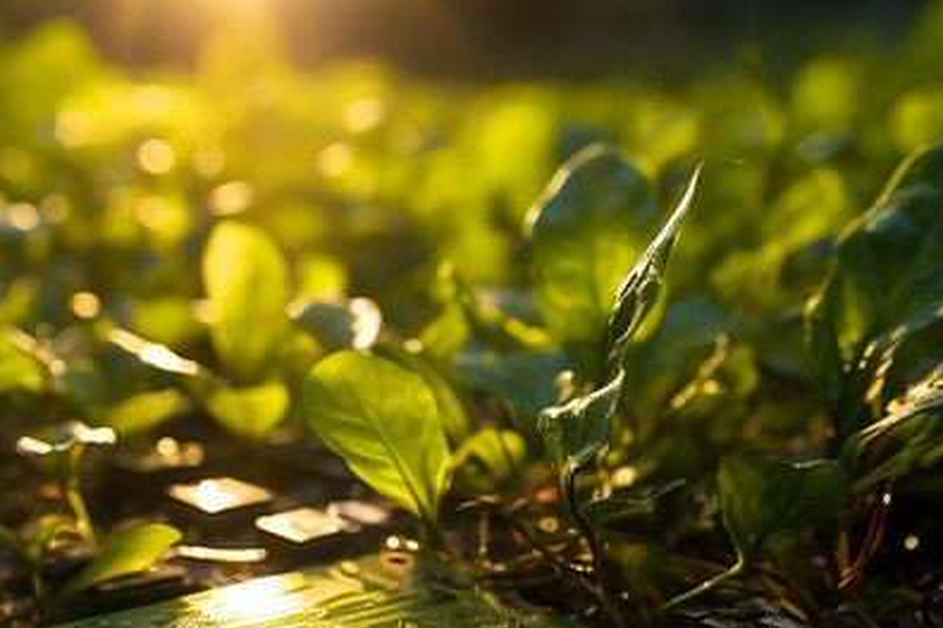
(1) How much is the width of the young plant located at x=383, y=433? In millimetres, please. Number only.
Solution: 16
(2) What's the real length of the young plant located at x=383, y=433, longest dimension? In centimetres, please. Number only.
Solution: 3.2
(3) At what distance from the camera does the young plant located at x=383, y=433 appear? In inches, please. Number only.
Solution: 9.4
